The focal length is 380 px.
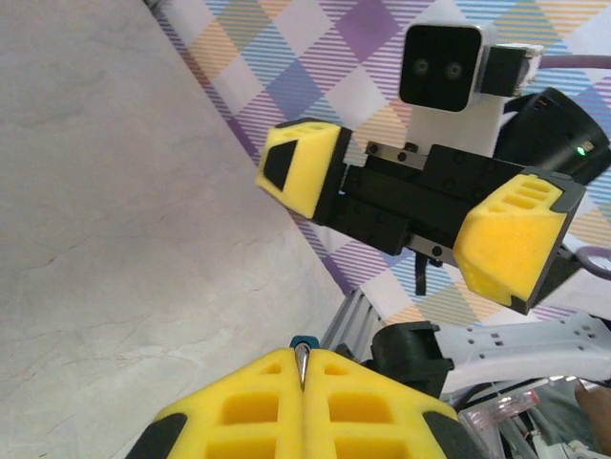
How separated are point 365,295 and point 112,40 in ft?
2.036

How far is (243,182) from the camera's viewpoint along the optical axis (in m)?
0.622

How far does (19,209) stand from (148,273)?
115 mm

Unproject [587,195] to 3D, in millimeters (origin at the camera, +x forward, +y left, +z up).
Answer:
(618, -480, 59)

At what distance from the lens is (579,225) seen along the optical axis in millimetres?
632

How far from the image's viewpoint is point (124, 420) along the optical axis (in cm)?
26.3

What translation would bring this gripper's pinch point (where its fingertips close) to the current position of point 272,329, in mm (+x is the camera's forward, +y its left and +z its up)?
(369, 35, -86)

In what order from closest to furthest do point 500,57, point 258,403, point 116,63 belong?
point 258,403 < point 500,57 < point 116,63

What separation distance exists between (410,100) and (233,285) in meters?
0.309

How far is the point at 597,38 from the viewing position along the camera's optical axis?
57.0cm

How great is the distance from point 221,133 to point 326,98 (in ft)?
0.705

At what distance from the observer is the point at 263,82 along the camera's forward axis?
0.751 metres

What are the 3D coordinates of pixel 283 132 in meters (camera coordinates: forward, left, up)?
(0.198, 0.009, 0.052)

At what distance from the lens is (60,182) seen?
33.1cm

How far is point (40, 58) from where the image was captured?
1.301ft

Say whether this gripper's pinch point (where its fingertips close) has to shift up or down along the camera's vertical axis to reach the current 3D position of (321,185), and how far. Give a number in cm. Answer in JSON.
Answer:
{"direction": "up", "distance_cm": 6.2}

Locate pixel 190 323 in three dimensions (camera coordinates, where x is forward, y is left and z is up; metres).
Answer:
(0.363, 0.106, -0.090)

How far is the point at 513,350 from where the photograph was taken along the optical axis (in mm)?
381

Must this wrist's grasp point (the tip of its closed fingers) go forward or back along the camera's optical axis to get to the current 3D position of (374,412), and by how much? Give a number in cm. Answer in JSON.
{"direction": "back", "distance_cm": 2.2}

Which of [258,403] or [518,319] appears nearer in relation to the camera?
[258,403]

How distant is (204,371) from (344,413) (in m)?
0.304

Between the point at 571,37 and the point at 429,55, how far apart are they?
1.847 ft

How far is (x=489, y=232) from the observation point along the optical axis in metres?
0.126

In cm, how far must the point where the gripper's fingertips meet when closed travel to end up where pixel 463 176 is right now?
14.8

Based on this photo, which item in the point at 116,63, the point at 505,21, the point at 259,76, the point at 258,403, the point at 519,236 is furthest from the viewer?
the point at 259,76

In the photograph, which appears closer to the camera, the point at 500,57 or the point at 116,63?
the point at 500,57

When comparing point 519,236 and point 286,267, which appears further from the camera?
point 286,267
